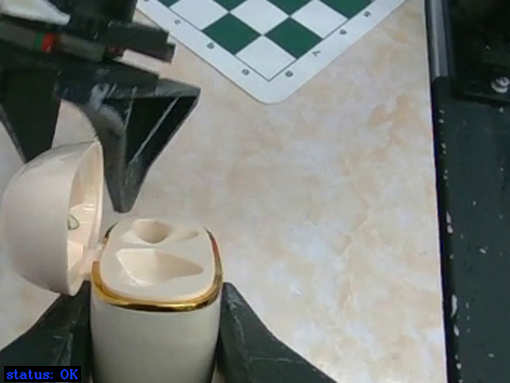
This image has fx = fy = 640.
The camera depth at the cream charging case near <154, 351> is 98 mm.
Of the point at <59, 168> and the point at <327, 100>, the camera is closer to the point at <59, 168>.
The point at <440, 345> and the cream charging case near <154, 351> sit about 355 mm from each other.
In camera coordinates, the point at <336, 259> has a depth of 439 mm.
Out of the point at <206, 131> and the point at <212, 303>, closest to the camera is the point at <212, 303>.
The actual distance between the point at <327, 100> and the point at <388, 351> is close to 206 mm.
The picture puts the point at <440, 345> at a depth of 420 mm.
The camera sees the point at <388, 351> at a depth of 409 mm.
